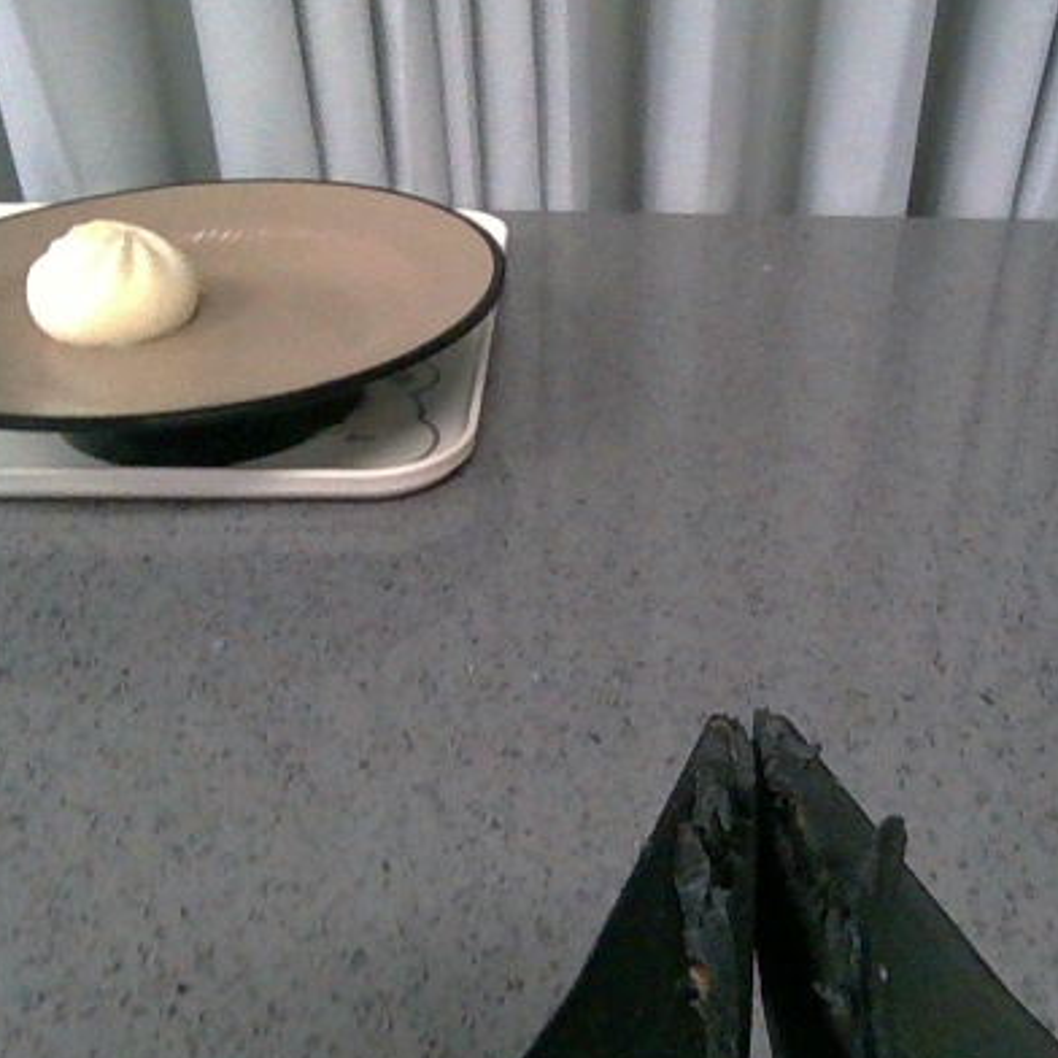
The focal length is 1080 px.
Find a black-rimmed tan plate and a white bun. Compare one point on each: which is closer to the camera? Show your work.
Black-rimmed tan plate: pixel (309, 287), depth: about 45.3 cm
White bun: pixel (114, 282), depth: about 38.8 cm
Depths: 38.8 < 45.3
Answer: white bun
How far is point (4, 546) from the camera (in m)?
0.334
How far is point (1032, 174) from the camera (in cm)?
63.1
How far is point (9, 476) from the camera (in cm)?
34.6
